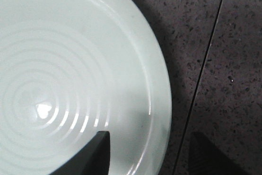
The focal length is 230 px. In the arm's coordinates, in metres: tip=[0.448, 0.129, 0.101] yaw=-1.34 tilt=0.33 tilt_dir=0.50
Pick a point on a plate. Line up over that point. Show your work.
Plate: at (71, 78)
Going straight down, the gripper lands at: (153, 137)
Gap right in the image ≈ -0.056 m
Gap up in the image ≈ 0.035 m
Image right, in the arm's axes = (cos(yaw), sin(yaw)) = (cos(-1.34), sin(-1.34)) = (0.229, -0.973)
Image up, in the arm's axes = (-sin(yaw), cos(yaw)) = (0.973, 0.229)
Move = gap right · image right + gap up · image up = -0.056 · (0.229, -0.973) + 0.035 · (0.973, 0.229) = (0.021, 0.063) m
Target = tip + move = (0.448, 0.129) + (0.021, 0.063) = (0.469, 0.192) m
Distance to move = √(0.021² + 0.063²) = 0.066 m
Lined up already (within 0.02 m)? 0.066 ≥ 0.02, so no
